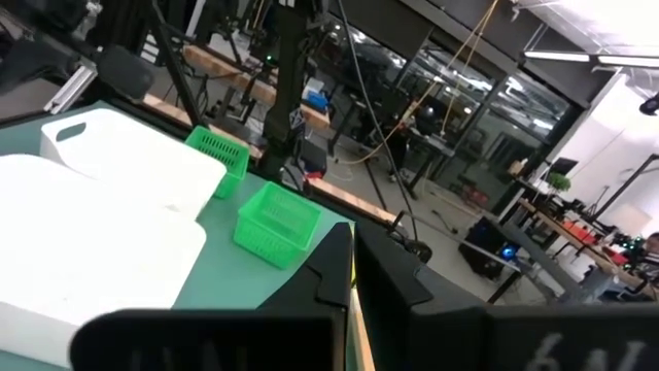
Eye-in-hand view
Which one's further back, pixel (586,230) or pixel (75,96)?
[a] pixel (586,230) [b] pixel (75,96)

a

Could you check if pixel (415,159) is closer to the camera than 580 centimetres?
[a] No [b] Yes

b

Work out how far pixel (75,96) is from pixel (415,159).
[a] 569 centimetres [b] 387 centimetres

b

Find which of pixel (595,48) and pixel (23,37) lies farther from the camera.
[a] pixel (23,37) [b] pixel (595,48)

b

What's the camera's distance to pixel (463,196)?
[a] 867 centimetres [b] 426 centimetres [c] 209 centimetres [d] 103 centimetres

b

Please tell me the depth of pixel (140,332) as seen from the camera.
[a] 1 centimetre [b] 2 centimetres [c] 6 centimetres [d] 3 centimetres

d

